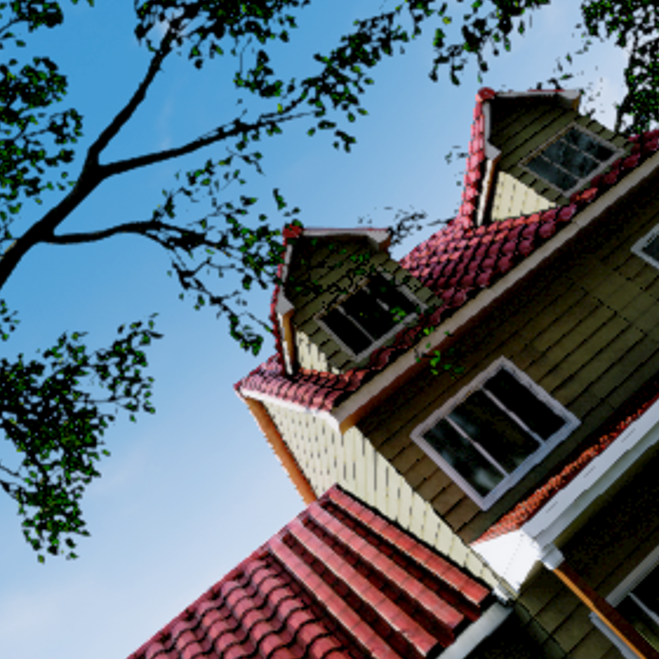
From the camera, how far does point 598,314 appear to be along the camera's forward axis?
1309 cm

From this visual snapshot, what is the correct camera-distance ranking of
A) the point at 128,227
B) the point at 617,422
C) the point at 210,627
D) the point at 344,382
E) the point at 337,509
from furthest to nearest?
the point at 337,509 > the point at 210,627 > the point at 344,382 > the point at 617,422 > the point at 128,227

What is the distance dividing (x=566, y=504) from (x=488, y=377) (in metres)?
3.26

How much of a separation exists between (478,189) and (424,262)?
6.45ft

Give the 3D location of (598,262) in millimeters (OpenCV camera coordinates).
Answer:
(4322, -1262, 13562)

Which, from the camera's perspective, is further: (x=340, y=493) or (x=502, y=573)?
(x=340, y=493)

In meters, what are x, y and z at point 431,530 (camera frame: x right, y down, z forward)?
(1.35, 2.79, 12.32)

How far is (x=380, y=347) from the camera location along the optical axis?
42.2ft

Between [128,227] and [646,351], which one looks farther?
[646,351]

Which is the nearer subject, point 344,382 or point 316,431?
point 344,382

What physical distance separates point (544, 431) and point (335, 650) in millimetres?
4343

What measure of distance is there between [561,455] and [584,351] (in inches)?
69.0

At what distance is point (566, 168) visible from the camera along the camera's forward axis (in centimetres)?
1463

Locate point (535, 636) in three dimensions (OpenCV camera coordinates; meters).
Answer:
(2.49, 3.79, 11.42)

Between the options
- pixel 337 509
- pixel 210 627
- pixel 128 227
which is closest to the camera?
pixel 128 227

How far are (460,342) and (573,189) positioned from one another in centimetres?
383

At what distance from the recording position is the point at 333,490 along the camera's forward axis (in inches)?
615

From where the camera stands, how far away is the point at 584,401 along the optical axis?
1240cm

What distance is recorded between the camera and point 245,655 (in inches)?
506

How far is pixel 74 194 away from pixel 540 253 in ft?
25.0

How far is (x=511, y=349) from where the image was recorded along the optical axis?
42.0 ft

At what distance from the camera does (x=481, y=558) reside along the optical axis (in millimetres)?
11335

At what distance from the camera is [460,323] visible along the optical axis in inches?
492
